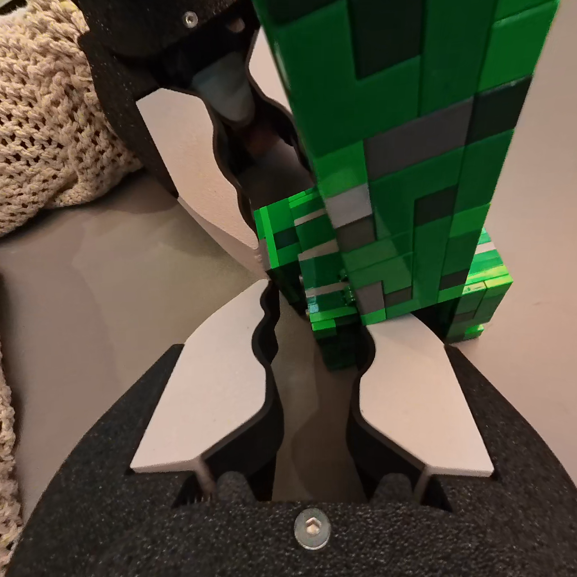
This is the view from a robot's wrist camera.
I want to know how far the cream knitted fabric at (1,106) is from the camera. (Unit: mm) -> 238 mm
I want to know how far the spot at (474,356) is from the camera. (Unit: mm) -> 128 mm
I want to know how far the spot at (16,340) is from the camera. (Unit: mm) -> 233 mm
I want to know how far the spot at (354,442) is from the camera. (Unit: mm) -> 71 mm
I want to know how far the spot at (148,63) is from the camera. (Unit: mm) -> 144 mm
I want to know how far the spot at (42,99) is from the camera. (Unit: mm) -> 234 mm
